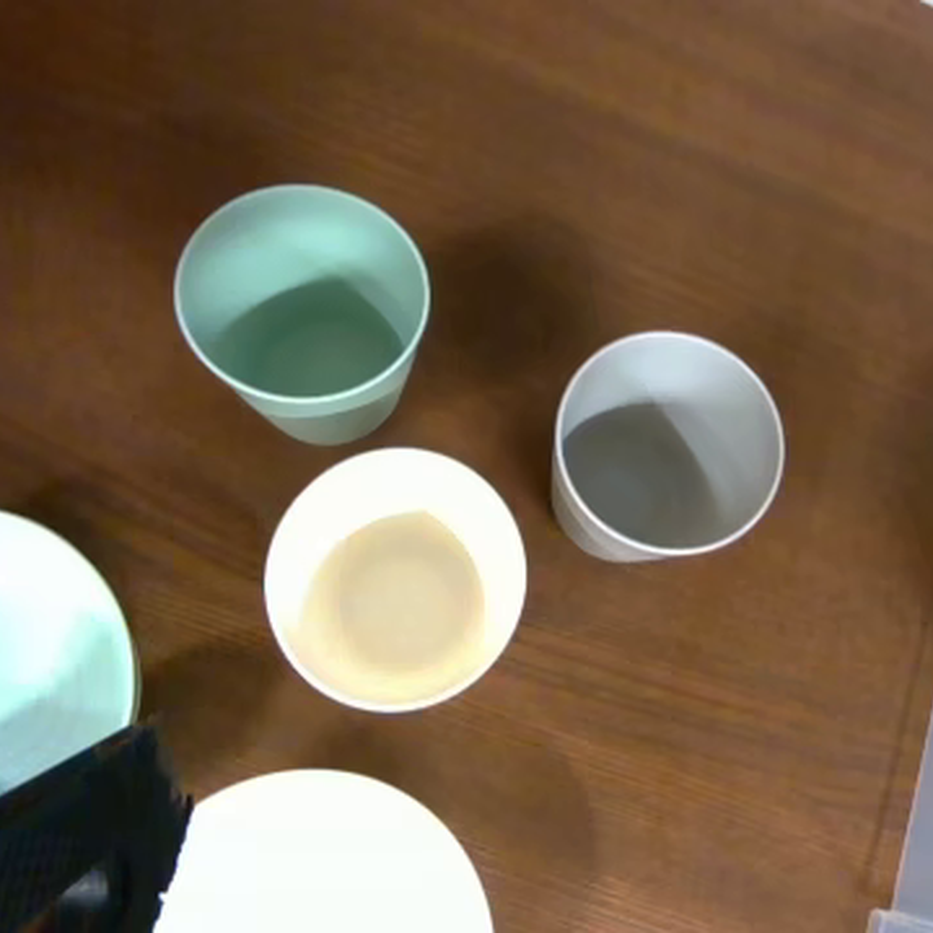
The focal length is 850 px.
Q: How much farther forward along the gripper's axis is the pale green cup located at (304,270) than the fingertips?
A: 24.3 cm
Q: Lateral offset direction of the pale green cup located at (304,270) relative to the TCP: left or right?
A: Left
